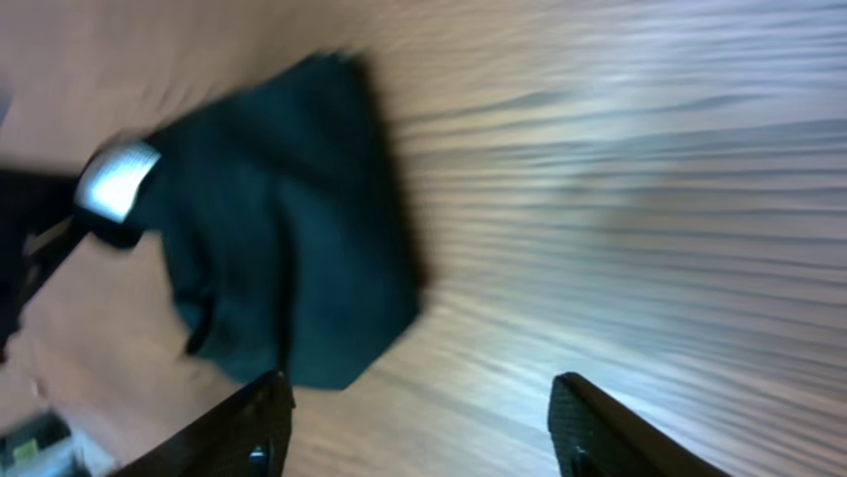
The gap from the gripper tips to the black fabric seen at x=269, y=204 is around 7 inches.
